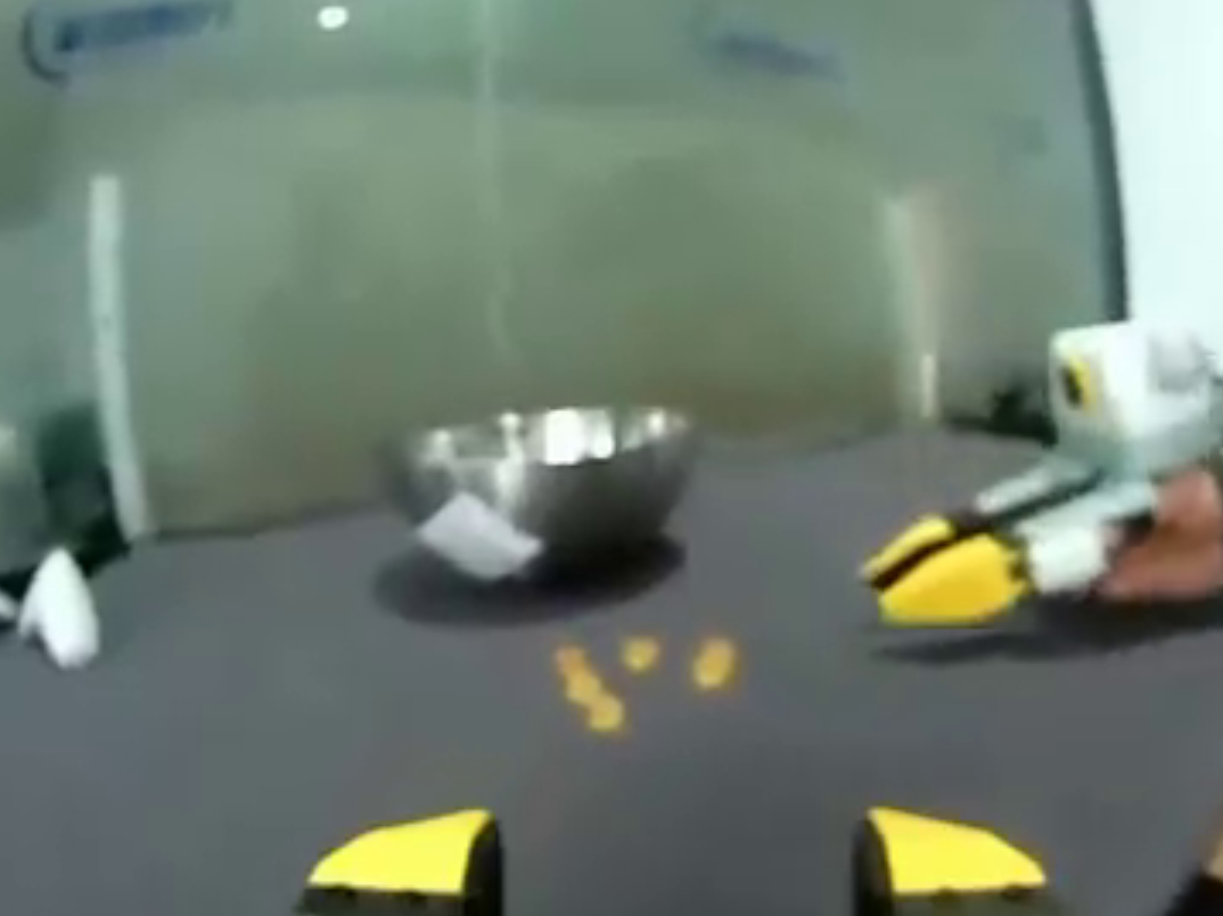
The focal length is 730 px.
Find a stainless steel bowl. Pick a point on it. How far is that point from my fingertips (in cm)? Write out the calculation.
Where the fingertips would meet: at (668, 754), depth ≈ 12.4 cm
Stainless steel bowl: at (555, 476), depth ≈ 36.5 cm
Ahead = object depth - fingertip depth = 36.5 - 12.4 = 24.1 cm
Right of the fingertips ≈ -6.2 cm
Down from the fingertips ≈ -4.9 cm
Total distance = sqrt(ahead^2 + right^2 + down^2) = sqrt(24.1^2 + (-6.2)^2 + (-4.9)^2) = 25.4 cm
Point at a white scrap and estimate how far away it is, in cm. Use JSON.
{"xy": [473, 541], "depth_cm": 38.5}
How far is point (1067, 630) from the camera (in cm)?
31.8
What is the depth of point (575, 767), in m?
0.25
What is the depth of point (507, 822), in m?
0.22
